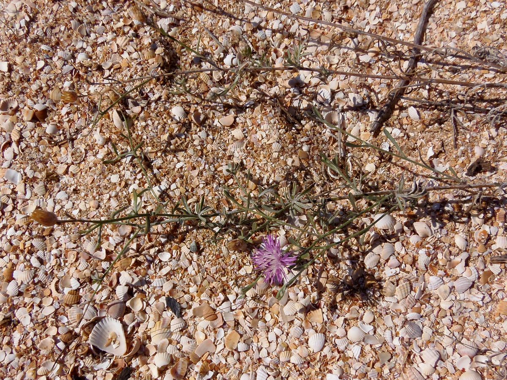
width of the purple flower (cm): 3.0
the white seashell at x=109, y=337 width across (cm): 2.6
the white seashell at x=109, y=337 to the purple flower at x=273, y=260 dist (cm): 11.8
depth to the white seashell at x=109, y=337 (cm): 32.5
